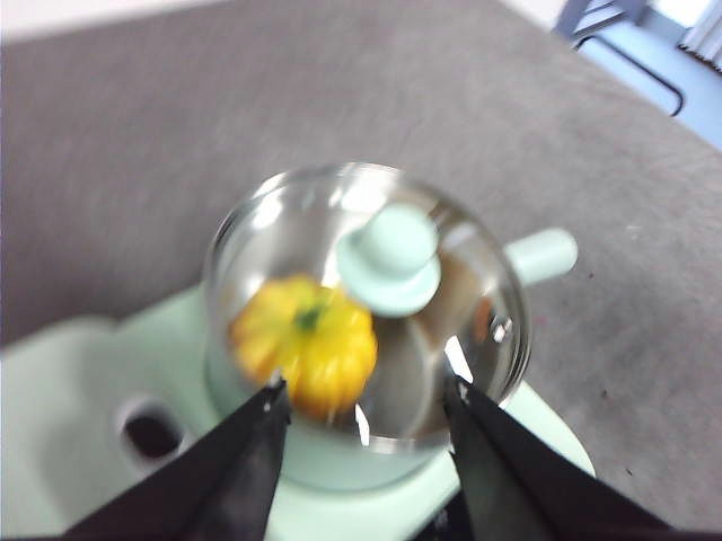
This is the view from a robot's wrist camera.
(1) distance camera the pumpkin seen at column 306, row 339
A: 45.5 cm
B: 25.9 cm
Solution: B
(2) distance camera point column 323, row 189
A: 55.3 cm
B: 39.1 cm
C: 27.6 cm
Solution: C
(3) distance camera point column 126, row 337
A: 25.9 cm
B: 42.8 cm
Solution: A
